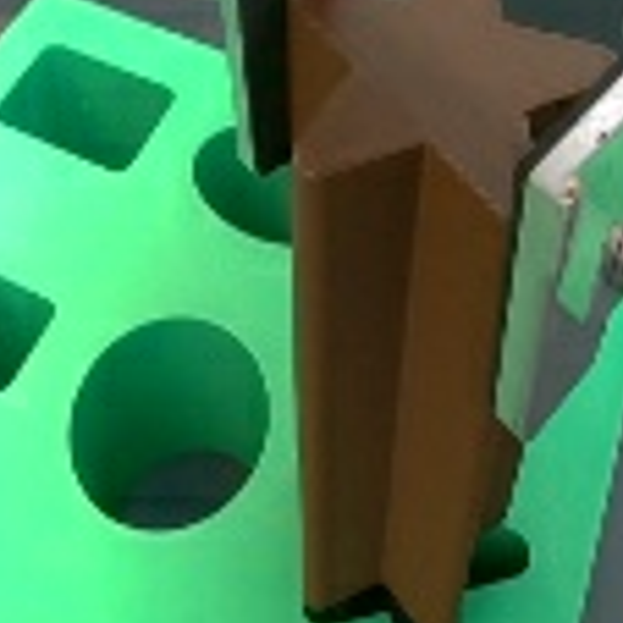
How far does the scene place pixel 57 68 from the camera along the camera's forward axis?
0.317 m

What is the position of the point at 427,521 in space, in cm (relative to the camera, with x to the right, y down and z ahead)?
(2.3, 3.1, 16.8)

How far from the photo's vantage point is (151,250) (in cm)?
26.1

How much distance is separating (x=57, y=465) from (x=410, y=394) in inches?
4.23

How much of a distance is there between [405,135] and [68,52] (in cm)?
21.2

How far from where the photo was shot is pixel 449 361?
144 mm

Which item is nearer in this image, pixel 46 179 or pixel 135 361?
pixel 135 361

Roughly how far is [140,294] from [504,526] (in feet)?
0.375

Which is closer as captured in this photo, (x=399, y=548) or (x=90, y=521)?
(x=399, y=548)

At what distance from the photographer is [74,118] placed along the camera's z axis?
1.075 feet

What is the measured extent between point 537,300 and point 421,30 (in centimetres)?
4.6

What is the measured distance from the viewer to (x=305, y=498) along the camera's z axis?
172mm

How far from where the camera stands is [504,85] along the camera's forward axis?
139 millimetres

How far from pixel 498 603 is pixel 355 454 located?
6.0cm

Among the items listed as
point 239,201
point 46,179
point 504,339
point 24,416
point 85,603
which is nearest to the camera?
point 504,339

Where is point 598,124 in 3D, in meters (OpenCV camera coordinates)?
(0.039, -0.019, 0.117)

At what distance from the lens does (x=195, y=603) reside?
20.3 centimetres

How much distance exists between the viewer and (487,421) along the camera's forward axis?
14.4cm

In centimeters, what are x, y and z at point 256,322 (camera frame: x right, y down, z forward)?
(-1.5, 0.3, 24.6)

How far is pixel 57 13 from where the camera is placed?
32.1cm

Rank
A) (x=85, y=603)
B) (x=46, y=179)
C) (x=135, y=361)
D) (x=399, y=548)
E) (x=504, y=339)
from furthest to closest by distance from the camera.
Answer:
(x=46, y=179) → (x=135, y=361) → (x=85, y=603) → (x=399, y=548) → (x=504, y=339)

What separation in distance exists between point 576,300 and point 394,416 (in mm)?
55

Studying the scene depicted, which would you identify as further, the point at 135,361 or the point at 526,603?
the point at 135,361
